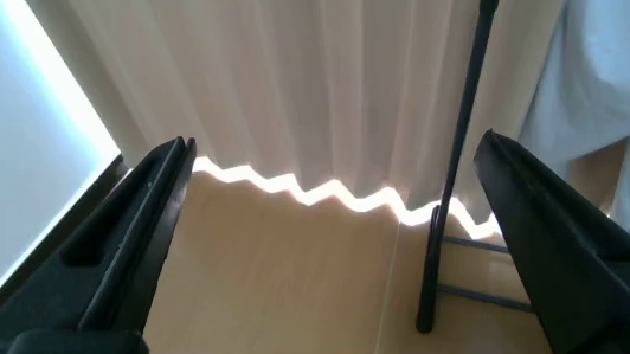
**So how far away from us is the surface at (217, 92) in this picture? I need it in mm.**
about 1190 millimeters

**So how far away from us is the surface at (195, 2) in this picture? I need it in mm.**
about 952 millimeters

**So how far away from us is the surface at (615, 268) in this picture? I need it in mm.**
about 100 millimeters

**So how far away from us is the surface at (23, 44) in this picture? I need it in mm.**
about 1133 millimeters

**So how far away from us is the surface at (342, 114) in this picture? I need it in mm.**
about 1117 millimeters

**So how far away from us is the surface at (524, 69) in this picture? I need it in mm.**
about 823 millimeters

